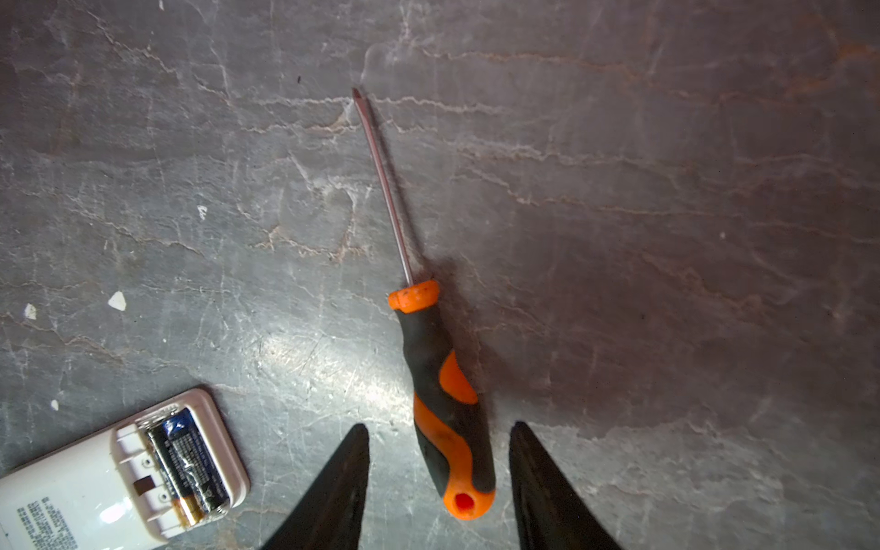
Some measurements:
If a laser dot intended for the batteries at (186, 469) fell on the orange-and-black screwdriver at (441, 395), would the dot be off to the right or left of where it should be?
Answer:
right
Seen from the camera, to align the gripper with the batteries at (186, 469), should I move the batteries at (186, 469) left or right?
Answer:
right
